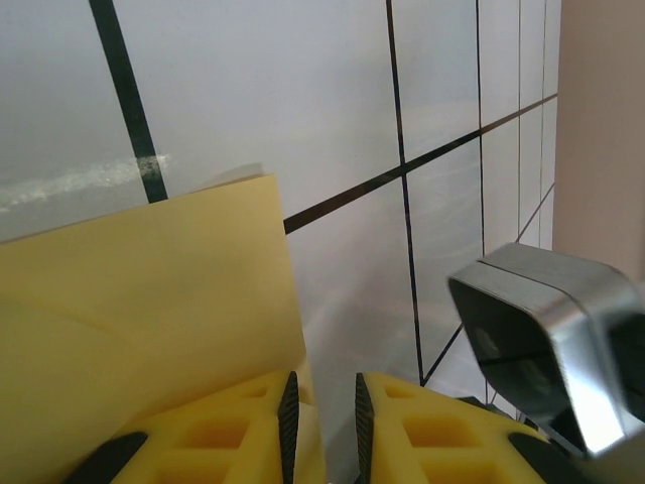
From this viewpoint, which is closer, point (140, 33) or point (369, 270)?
point (140, 33)

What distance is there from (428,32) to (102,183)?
145mm

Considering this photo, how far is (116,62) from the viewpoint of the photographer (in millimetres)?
65

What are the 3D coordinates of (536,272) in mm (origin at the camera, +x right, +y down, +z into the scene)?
(54, 7, 99)

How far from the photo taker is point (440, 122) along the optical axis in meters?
0.178

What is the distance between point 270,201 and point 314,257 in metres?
0.025

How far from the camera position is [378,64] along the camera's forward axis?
13.1 centimetres

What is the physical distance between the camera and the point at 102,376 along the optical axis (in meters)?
0.066

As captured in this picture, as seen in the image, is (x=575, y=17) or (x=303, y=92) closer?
(x=303, y=92)

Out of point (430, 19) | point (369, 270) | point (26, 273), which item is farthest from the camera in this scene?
point (430, 19)

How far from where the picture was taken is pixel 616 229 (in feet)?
1.672

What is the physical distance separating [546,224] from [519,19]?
0.247 metres

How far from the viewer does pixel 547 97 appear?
39.2 cm

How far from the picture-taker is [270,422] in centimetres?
6.7

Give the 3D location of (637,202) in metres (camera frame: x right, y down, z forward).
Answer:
(0.391, -0.052, 0.487)

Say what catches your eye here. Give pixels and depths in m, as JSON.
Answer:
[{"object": "paper", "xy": [151, 292], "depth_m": 0.073}]

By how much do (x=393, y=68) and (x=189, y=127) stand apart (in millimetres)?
89

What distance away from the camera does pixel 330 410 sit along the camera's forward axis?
12.5cm
